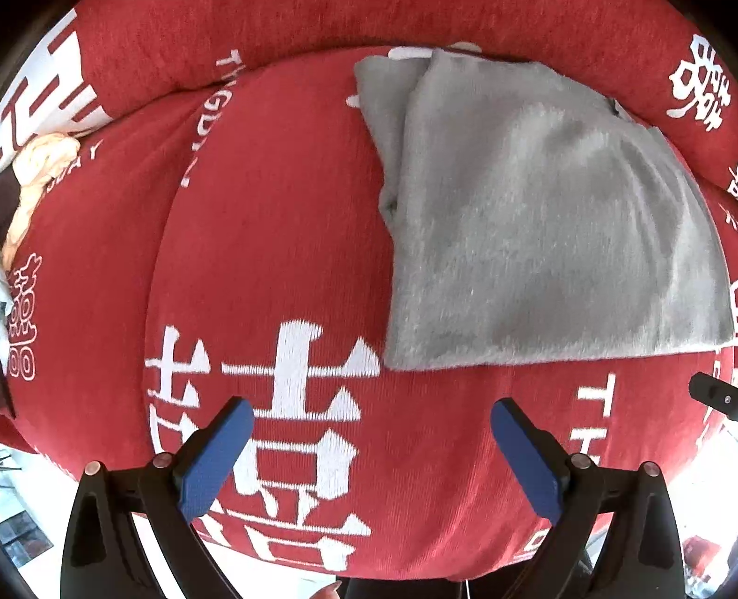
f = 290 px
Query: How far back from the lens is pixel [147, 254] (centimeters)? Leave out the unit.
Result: 20.7
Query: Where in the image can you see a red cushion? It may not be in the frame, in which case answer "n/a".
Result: [275, 230]
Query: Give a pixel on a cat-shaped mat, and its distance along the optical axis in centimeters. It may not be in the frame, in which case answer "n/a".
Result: n/a
